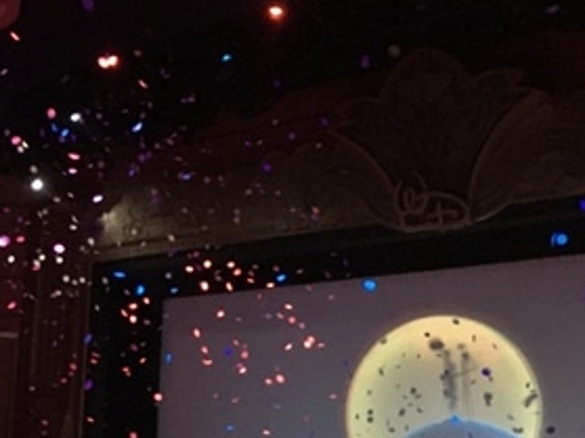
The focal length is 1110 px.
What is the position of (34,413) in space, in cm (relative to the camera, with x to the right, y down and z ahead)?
(-209, 158, 881)

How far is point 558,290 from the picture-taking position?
776 cm

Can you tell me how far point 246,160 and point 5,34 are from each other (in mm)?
4381

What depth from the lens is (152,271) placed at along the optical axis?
8.96 meters

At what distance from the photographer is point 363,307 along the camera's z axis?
846 cm

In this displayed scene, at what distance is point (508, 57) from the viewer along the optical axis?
7.47 meters

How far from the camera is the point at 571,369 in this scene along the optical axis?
7.59 metres

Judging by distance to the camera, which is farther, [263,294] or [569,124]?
[263,294]

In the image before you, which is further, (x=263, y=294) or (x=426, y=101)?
(x=263, y=294)

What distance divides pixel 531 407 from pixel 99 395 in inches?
132

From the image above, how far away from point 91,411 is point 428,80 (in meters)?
3.70

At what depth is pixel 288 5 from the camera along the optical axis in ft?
22.0

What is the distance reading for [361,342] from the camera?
27.5 feet

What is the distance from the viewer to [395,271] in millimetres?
8367

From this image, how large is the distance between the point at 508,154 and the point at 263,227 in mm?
1839

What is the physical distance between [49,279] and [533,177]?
13.4 feet

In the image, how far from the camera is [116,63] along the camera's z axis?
7.12m

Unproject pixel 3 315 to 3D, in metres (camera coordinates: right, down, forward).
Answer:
(-2.44, 0.81, 9.20)

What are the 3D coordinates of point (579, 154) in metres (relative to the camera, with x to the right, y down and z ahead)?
(1.75, -0.39, 7.09)

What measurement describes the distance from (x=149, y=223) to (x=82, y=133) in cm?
92
